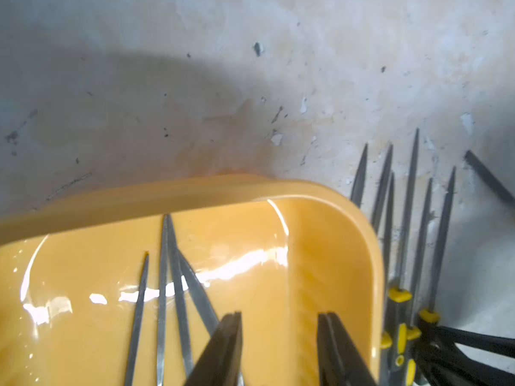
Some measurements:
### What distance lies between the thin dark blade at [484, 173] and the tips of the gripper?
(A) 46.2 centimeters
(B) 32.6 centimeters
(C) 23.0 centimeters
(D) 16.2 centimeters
(C)

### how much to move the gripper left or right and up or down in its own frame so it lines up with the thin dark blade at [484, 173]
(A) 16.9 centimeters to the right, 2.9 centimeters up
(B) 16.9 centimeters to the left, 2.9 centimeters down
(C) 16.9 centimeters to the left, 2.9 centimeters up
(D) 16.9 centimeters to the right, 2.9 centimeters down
(D)

